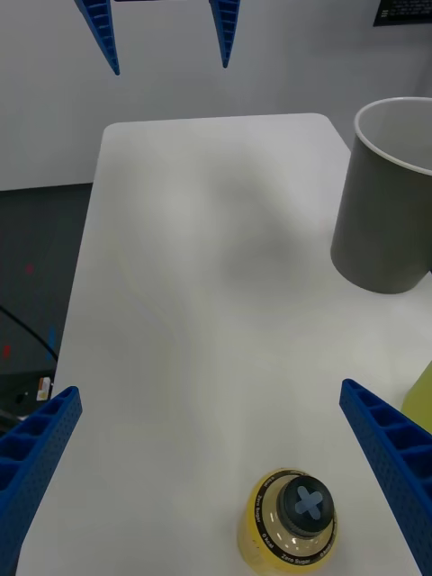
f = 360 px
Q: Tell me if the point at (112, 357) is beyond 30 cm from the camera. Yes or no?
A: Yes.
Q: What's the depth of the point at (117, 289) in this frame, in centimeters?
A: 56.7
Q: Which of these is closer to the viewer: the point at (101, 55) or the point at (256, 369)?
A: point at (256, 369)
